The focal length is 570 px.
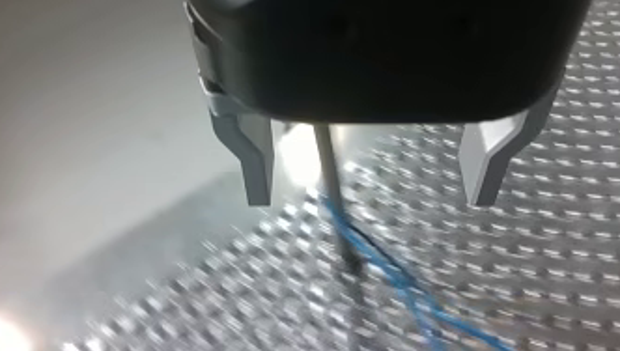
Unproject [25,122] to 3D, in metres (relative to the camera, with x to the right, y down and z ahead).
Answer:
(-0.783, -0.147, 1.591)

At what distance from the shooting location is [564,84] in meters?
0.412

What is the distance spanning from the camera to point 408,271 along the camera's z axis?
326 mm

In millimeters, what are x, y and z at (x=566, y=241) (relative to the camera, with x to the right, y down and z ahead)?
(148, 38, 324)

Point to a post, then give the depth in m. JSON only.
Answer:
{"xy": [331, 176], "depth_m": 0.276}

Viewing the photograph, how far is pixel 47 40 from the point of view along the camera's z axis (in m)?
1.869

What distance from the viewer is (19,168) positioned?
146.4 cm

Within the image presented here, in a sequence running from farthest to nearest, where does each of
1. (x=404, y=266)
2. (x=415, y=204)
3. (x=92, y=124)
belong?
1. (x=92, y=124)
2. (x=415, y=204)
3. (x=404, y=266)

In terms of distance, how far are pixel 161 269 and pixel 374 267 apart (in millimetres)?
131

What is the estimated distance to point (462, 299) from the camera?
1.015 feet

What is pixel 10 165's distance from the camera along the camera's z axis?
4.853ft

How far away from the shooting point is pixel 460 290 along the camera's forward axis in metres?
0.314

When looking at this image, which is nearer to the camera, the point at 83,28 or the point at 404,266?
the point at 404,266

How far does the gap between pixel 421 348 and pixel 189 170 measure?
3.745 feet

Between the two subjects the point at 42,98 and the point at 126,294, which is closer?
the point at 126,294

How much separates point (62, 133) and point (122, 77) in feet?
0.811

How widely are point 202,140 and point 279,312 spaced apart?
3.807ft

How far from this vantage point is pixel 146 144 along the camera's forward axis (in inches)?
57.53
